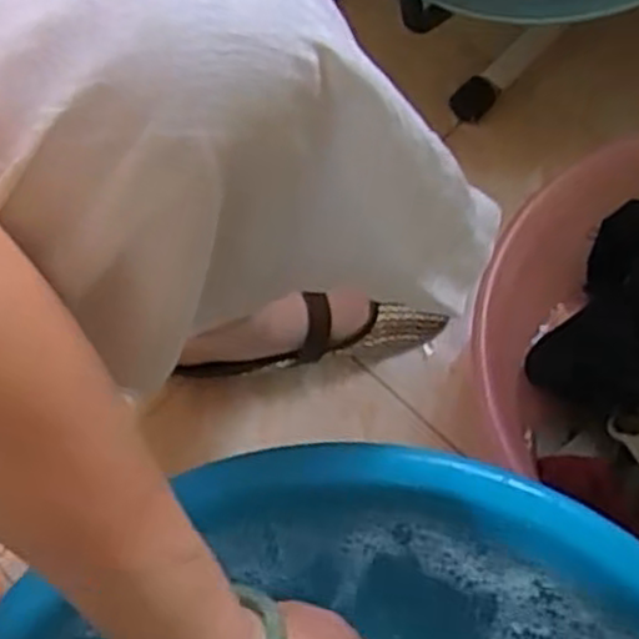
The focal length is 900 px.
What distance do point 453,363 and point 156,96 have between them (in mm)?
487

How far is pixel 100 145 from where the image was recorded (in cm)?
27.2

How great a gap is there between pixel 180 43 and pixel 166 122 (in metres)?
0.03

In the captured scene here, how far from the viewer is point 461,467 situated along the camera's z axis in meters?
0.52

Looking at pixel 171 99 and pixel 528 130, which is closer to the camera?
pixel 171 99

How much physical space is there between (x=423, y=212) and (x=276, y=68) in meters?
0.13

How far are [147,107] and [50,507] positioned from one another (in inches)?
5.31

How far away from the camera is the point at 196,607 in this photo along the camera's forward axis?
0.35 metres

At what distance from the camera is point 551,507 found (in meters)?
0.52

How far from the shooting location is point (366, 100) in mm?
315

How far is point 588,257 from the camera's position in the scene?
0.70 metres

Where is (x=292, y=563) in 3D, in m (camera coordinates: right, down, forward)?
(-0.017, 0.140, 0.544)

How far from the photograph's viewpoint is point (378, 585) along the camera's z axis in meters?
0.54

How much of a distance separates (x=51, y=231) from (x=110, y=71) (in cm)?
6.3

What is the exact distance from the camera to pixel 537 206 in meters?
0.65

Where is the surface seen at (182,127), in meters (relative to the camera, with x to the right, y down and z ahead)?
(-0.042, -0.059, 0.269)

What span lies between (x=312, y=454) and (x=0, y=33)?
328mm

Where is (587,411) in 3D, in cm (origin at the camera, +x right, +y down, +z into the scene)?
(19.6, 6.5, 68.9)

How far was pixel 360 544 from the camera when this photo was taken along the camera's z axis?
1.794 feet
